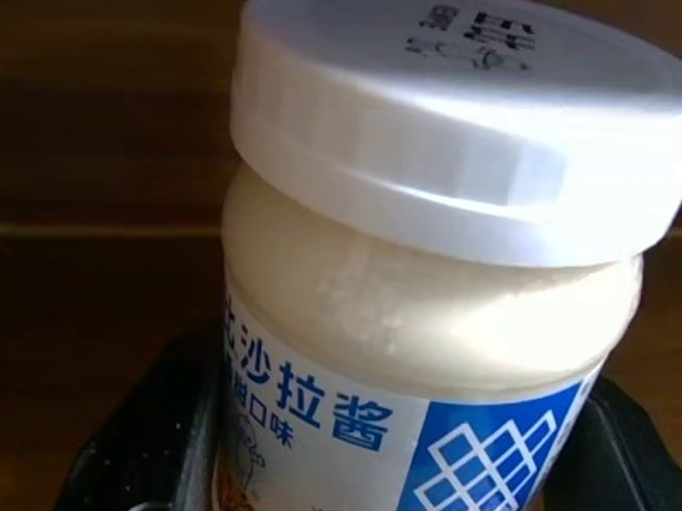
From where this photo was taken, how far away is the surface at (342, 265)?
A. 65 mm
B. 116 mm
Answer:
A
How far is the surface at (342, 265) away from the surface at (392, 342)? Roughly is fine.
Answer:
9 mm.
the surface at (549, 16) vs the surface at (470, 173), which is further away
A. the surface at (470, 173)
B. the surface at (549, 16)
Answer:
B
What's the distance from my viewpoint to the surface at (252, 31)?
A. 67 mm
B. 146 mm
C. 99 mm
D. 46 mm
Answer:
A
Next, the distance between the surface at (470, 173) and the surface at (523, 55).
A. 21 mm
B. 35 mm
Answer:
A
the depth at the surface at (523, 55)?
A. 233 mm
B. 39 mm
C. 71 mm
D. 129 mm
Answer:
C
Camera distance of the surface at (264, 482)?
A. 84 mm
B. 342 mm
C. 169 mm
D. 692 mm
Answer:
A
